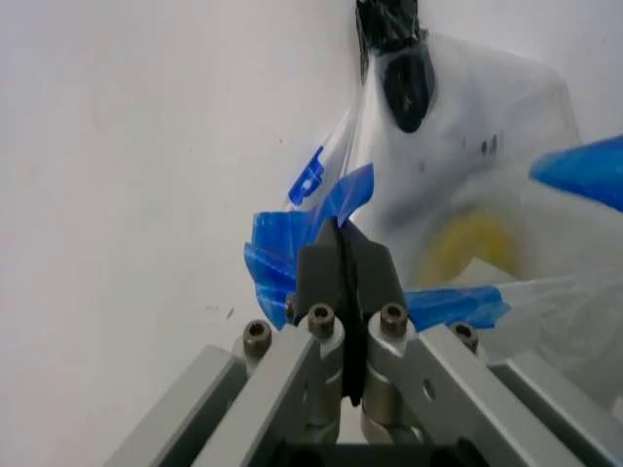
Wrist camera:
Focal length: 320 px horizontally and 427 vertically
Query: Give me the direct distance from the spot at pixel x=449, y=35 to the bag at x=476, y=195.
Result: 128 mm
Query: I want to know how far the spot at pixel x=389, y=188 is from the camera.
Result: 296 mm
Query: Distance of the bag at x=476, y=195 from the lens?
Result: 320 mm
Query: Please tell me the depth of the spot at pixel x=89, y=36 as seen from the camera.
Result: 285 mm
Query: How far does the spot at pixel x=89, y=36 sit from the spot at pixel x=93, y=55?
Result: 13 mm
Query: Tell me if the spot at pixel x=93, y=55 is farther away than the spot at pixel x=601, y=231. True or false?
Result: false
